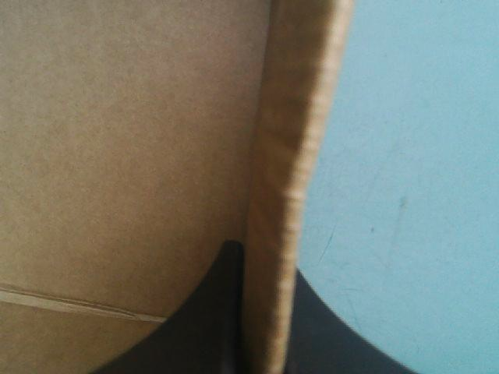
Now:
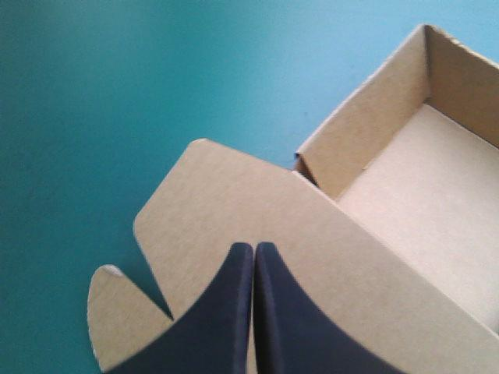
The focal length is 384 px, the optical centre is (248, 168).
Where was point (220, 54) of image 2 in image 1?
out of view
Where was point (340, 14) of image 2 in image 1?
out of view
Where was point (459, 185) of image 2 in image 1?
out of view
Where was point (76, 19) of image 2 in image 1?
out of view
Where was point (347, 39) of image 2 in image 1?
out of view
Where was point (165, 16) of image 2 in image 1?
out of view
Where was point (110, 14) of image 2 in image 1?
out of view
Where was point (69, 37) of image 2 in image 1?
out of view
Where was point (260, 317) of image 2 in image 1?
on the gripper
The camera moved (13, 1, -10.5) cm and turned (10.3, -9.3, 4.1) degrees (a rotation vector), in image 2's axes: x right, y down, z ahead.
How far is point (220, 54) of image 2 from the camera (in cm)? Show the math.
Same point in image 1: out of view, so can't triangulate
Depth by eye ≈ 52.0 cm
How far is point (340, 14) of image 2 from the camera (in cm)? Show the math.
Same point in image 1: out of view, so can't triangulate
Depth by eye ≈ 51.9 cm
